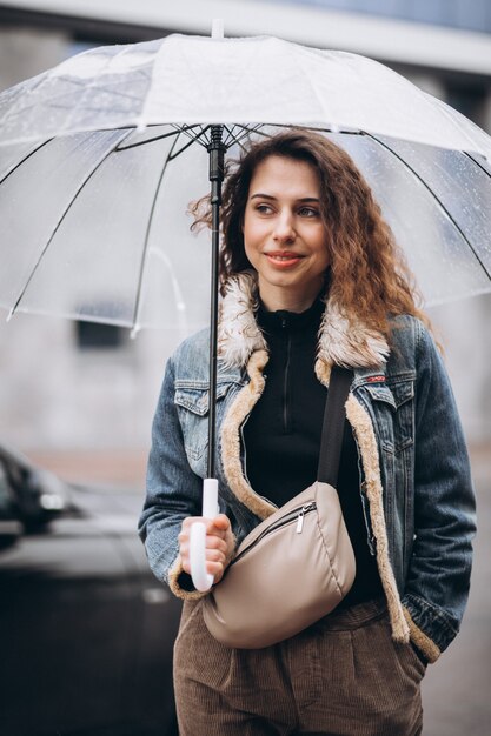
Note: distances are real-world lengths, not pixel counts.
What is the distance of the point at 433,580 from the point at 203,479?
1.97 ft

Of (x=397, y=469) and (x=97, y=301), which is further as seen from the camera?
(x=97, y=301)

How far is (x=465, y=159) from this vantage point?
274 cm

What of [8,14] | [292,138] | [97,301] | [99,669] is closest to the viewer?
[292,138]

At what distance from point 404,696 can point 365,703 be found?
0.37 ft

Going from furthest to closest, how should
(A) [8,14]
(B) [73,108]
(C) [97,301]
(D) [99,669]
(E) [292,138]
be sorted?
(A) [8,14] → (D) [99,669] → (C) [97,301] → (E) [292,138] → (B) [73,108]

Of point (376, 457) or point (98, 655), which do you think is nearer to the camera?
point (376, 457)

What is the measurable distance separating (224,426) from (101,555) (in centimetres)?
285

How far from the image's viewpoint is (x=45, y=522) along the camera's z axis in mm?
5020

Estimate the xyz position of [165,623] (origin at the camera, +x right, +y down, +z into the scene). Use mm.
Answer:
(-373, 1195, 4711)

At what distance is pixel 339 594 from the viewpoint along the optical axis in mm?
2090

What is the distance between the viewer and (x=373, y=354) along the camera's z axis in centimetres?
235

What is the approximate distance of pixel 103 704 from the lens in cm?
432

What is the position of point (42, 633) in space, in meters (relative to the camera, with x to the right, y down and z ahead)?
(-0.93, 1.21, 4.62)

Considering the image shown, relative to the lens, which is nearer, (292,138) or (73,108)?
(73,108)

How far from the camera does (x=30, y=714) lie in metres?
4.23

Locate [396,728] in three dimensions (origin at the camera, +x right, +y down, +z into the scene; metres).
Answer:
(0.35, 0.83, 2.32)

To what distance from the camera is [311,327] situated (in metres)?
2.46

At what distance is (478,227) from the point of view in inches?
110

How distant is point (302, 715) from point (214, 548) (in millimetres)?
486

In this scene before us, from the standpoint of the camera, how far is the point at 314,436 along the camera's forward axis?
7.59 ft

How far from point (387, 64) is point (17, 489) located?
14.0 metres

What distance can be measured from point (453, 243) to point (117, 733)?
8.27 ft
